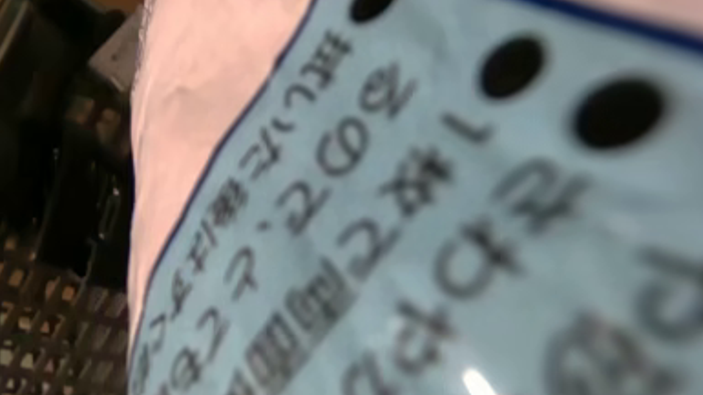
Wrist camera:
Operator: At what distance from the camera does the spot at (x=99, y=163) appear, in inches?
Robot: 9.5in
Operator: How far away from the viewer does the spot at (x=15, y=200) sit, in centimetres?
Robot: 24.9cm
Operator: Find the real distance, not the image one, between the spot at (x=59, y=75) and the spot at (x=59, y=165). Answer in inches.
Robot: 2.5in
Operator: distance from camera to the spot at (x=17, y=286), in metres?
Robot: 0.443m
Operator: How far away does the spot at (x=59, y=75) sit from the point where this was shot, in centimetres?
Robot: 27.6cm
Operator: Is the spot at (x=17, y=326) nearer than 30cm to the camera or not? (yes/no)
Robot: no
